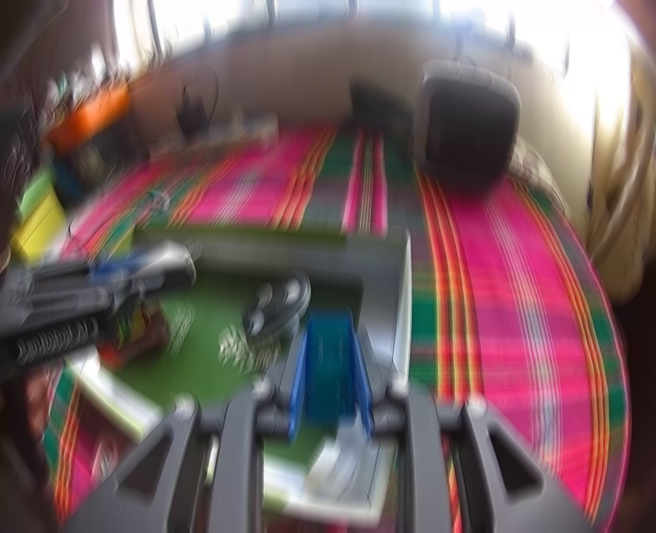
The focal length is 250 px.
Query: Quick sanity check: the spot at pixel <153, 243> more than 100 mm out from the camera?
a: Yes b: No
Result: a
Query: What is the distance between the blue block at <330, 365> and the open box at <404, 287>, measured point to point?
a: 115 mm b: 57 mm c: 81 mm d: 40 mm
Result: b
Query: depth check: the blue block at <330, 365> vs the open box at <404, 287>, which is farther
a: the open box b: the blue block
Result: a
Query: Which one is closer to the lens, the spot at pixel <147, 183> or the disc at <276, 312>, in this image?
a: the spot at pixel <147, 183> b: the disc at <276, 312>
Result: b
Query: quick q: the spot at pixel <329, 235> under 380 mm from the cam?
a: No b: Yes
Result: b
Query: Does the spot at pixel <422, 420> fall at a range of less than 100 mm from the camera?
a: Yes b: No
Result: a
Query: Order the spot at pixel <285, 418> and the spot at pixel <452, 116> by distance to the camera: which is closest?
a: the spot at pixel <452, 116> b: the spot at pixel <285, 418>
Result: b
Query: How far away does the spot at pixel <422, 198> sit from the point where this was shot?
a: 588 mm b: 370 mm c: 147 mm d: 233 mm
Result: d
